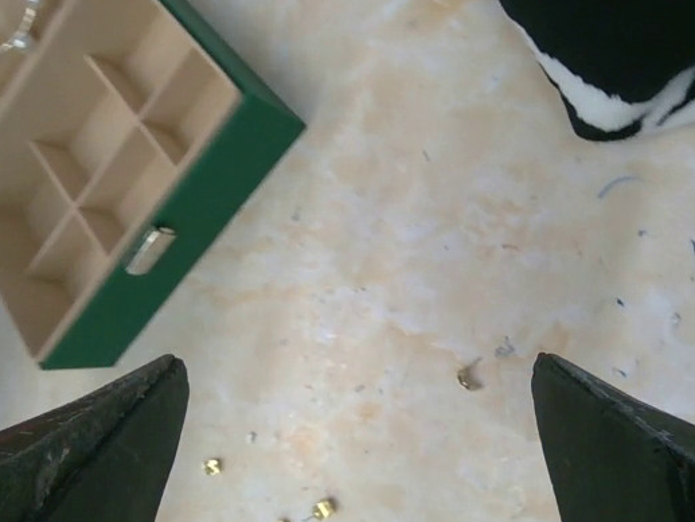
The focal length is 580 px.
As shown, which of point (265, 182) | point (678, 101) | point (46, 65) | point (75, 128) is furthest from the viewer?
point (75, 128)

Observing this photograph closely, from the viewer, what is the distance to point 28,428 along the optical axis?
0.095m

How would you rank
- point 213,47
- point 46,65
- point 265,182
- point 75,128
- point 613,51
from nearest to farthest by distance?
point 613,51
point 213,47
point 265,182
point 46,65
point 75,128

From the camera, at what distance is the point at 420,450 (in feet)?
1.039

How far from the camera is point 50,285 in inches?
17.56

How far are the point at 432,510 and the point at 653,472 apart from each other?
0.248 metres

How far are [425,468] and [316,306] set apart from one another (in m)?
0.115

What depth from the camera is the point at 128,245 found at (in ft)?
1.160

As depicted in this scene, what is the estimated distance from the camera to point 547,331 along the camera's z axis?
292 millimetres

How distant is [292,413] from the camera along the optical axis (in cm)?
35.8

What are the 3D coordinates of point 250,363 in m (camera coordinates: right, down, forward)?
(-0.062, 0.067, 0.377)

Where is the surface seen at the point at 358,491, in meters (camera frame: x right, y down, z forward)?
(0.006, 0.134, 0.331)

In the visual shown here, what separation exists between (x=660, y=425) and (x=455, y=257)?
0.230m

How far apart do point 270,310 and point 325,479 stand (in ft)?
0.361

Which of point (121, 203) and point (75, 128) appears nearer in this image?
point (121, 203)

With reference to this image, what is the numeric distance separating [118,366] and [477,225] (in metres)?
0.284

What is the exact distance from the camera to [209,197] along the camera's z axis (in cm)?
36.6

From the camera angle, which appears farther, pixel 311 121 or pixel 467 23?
pixel 311 121

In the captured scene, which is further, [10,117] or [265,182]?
[10,117]

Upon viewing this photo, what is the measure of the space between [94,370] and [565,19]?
1.289 ft

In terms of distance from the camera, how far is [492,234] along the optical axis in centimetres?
31.3

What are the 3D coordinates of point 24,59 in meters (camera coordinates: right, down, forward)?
(-0.227, -0.141, 0.424)

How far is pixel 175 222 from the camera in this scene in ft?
1.196
